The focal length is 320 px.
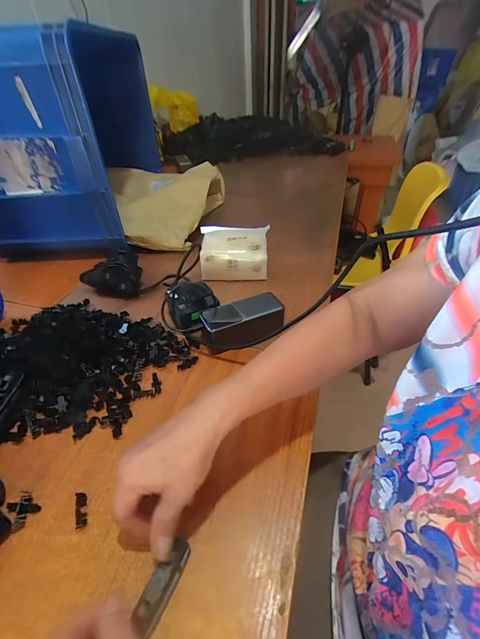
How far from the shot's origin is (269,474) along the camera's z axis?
13.63 inches

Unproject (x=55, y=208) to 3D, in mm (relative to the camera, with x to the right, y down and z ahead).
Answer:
(-388, -233, 663)

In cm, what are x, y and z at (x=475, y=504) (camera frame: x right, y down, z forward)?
(13.7, 10.7, 18.3)

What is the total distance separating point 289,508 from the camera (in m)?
0.325

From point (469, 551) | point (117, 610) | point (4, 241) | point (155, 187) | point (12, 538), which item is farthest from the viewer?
point (155, 187)

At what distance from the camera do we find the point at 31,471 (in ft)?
1.192

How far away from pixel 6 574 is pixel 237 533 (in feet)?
0.710

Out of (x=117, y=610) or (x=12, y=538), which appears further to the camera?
(x=12, y=538)

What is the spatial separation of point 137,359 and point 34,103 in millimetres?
488

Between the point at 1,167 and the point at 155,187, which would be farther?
the point at 155,187

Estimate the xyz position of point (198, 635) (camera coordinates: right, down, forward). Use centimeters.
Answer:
(-3.4, 25.9, 25.9)

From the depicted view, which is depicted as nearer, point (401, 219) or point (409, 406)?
point (409, 406)

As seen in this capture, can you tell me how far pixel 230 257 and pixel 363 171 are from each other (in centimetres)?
123.4

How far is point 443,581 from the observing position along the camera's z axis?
186 millimetres

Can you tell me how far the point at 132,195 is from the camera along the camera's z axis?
107.3cm

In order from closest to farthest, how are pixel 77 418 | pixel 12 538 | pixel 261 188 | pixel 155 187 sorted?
1. pixel 12 538
2. pixel 77 418
3. pixel 155 187
4. pixel 261 188

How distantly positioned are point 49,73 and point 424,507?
77.3cm

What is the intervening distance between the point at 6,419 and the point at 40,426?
42 millimetres

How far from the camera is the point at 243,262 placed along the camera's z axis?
2.040 feet

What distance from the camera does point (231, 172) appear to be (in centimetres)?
135.5

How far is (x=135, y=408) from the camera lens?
1.391 ft

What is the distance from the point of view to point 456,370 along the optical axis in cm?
23.0

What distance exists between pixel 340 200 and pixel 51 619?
142.1cm
